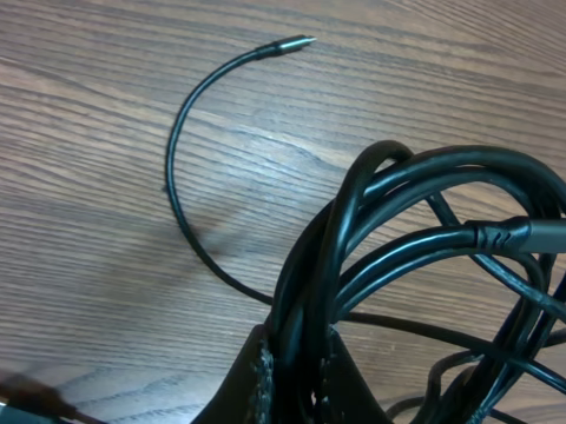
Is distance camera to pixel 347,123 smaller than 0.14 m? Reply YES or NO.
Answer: NO
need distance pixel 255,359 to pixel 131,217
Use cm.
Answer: 18.4
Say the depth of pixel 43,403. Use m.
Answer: 0.222
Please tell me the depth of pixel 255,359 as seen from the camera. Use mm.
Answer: 74
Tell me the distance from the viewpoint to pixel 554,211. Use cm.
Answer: 10.4
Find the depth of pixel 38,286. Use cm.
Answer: 22.3
